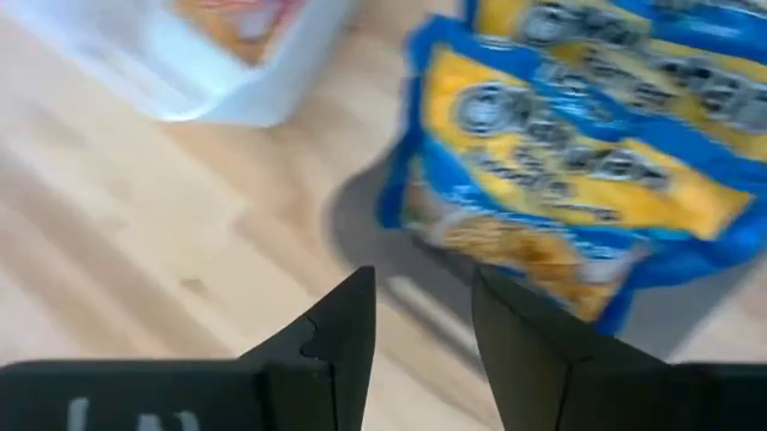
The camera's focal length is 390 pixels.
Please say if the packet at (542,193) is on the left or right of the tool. right
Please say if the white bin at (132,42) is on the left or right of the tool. left
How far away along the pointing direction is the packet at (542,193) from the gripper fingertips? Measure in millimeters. about 51 mm
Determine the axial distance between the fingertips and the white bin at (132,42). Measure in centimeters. about 18.5 cm
